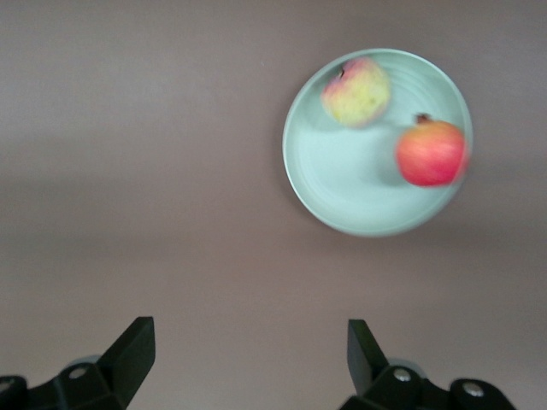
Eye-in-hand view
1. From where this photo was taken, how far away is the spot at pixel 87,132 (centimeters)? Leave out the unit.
45.0
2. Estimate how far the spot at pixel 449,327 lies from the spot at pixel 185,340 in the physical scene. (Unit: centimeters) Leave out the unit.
39.6
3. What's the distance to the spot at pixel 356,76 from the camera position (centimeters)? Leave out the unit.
36.5
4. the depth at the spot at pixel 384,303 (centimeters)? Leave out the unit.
47.1
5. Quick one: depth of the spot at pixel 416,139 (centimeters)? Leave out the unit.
36.3
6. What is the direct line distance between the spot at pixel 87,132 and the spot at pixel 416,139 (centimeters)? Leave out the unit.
42.3
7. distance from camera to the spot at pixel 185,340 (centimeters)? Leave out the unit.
51.8
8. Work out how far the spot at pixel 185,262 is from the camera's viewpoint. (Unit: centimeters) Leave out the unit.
48.5
